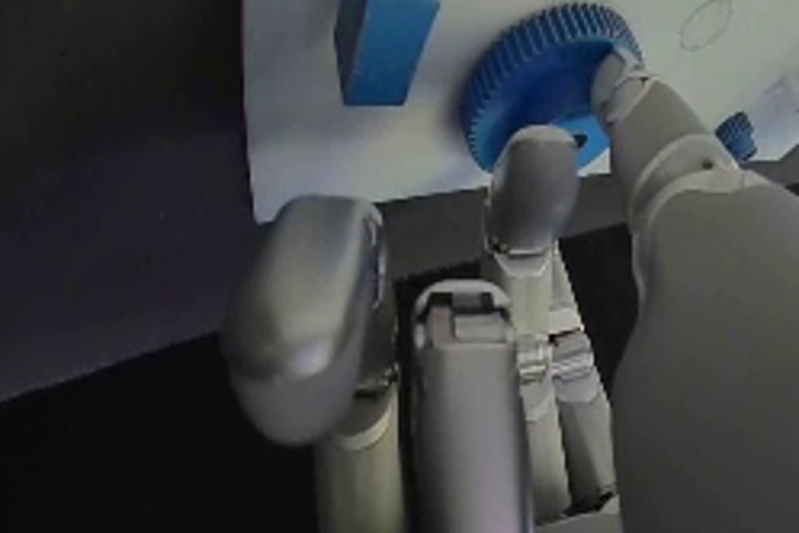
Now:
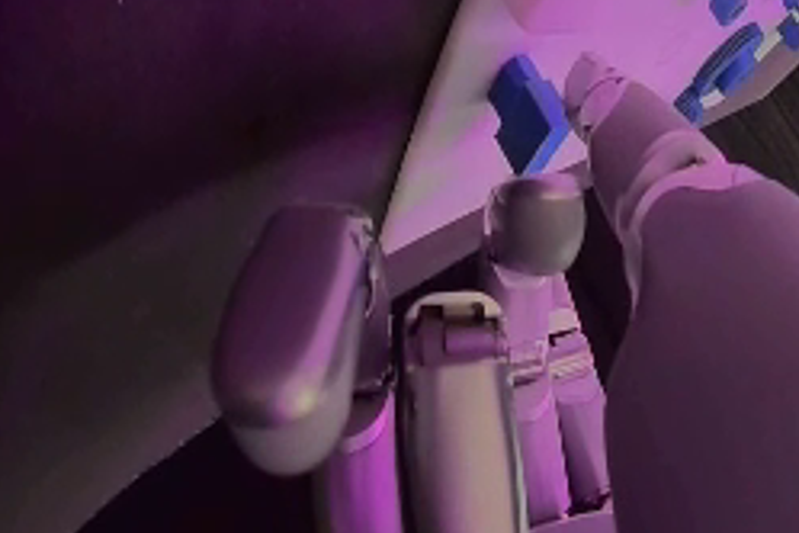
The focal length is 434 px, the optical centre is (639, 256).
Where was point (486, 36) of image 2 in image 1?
out of view
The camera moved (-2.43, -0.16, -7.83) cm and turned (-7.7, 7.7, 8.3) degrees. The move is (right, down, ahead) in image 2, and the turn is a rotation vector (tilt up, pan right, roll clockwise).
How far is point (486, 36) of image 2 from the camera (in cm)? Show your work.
Match in image 1: out of view, so can't triangulate
Depth by eye ~ 10.9 cm
